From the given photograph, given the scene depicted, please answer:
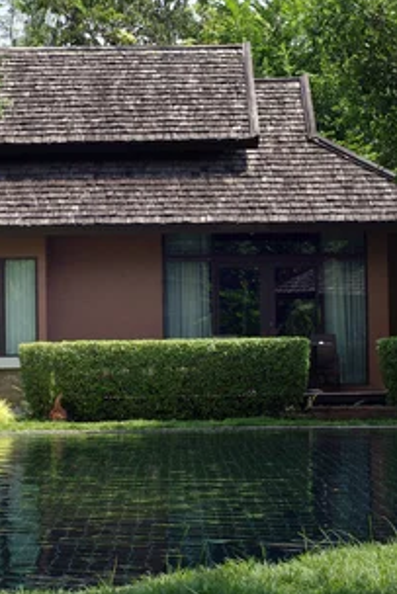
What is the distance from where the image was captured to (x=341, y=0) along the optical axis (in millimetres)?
24942

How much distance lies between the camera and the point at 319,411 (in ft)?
83.4

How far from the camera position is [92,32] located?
5457 cm

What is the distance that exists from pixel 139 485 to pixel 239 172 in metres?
13.8

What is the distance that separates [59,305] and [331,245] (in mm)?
5344

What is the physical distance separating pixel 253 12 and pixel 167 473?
2765cm

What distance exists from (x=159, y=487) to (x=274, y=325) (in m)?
13.0

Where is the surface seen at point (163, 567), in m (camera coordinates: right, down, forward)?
(-0.24, 1.87, 10.09)

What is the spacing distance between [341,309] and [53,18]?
30588 mm

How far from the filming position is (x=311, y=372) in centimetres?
2705

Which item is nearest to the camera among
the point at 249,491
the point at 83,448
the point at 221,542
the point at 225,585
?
the point at 225,585

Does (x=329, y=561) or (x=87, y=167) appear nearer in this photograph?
(x=329, y=561)

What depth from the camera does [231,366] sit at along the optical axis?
2435 cm

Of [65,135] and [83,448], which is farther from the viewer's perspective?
[65,135]

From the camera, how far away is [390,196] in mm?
27207

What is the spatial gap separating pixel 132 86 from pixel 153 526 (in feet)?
61.8

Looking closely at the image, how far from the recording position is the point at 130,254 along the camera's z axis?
2777cm

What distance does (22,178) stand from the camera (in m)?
27.9

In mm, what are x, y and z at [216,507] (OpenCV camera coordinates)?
(159, 1924, 13416)

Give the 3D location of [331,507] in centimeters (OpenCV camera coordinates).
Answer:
(121, 192, 1343)

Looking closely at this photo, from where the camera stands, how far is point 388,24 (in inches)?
955

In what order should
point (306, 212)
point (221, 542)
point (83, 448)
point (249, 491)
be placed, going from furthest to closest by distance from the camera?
point (306, 212), point (83, 448), point (249, 491), point (221, 542)

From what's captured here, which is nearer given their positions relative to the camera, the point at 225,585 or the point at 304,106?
the point at 225,585
